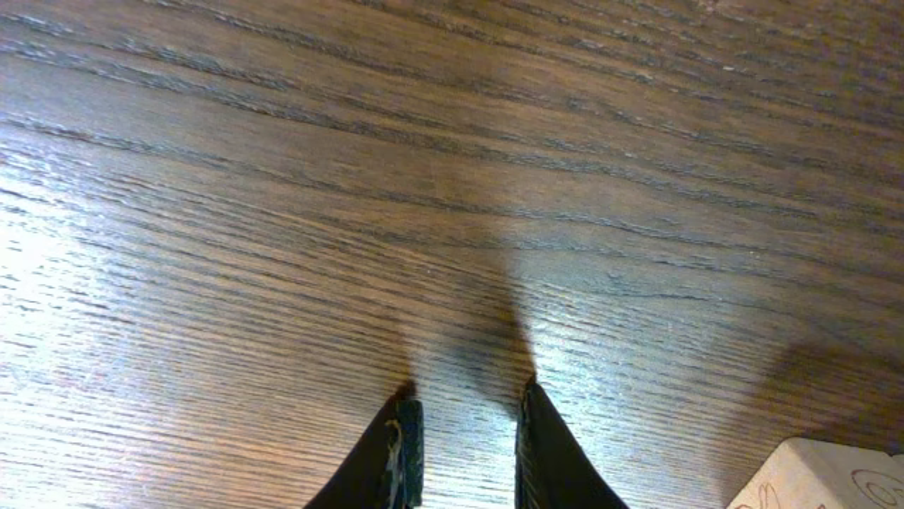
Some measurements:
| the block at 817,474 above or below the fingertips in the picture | below |
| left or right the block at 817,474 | right |
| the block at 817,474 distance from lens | 10 centimeters |
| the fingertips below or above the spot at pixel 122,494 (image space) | above |
